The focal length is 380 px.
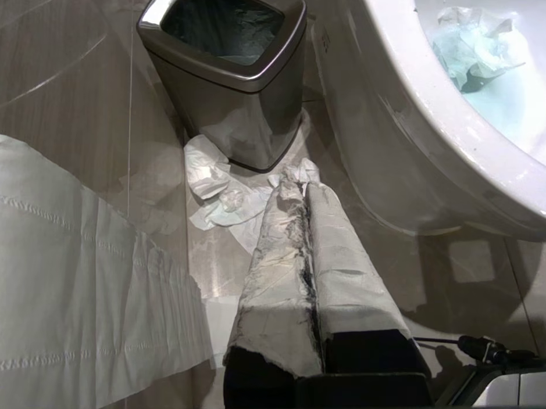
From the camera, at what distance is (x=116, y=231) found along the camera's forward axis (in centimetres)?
21.3

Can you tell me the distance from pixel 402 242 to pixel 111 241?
1.994 ft

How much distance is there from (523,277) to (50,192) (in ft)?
2.56

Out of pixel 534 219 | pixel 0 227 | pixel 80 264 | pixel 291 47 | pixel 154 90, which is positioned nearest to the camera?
pixel 0 227

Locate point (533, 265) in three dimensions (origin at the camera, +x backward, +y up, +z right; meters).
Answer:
(-0.692, -0.113, 0.482)

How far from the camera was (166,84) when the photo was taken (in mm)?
651

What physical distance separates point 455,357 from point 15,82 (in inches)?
28.45

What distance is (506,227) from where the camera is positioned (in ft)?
1.21

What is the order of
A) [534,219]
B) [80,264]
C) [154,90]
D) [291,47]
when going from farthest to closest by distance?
[154,90]
[291,47]
[534,219]
[80,264]

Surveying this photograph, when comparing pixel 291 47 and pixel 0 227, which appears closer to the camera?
pixel 0 227

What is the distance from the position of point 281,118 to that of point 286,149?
0.481ft

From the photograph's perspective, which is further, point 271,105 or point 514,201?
point 271,105

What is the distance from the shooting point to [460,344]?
21.89 inches

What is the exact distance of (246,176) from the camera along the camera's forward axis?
0.80 metres

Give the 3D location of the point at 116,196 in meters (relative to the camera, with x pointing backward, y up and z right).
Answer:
(-0.472, 0.010, -0.197)

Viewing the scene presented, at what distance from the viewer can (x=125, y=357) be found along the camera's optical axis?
205mm

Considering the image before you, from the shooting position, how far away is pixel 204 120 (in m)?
0.70

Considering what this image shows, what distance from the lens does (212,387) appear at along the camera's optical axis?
0.66 metres

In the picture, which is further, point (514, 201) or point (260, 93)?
point (260, 93)

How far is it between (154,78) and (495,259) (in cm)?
71.1

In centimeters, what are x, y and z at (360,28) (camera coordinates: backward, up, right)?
(-42.0, 19.5, 9.8)

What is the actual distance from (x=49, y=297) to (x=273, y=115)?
528mm

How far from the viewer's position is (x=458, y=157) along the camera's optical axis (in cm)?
33.5
